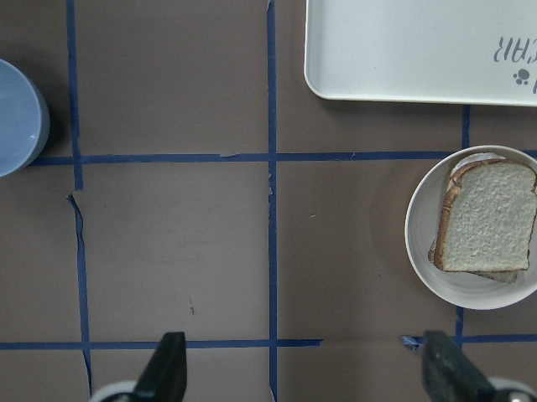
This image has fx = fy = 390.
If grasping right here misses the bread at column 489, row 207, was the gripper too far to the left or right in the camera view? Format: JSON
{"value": "left"}
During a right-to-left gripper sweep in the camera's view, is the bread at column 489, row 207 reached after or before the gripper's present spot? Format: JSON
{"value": "before"}
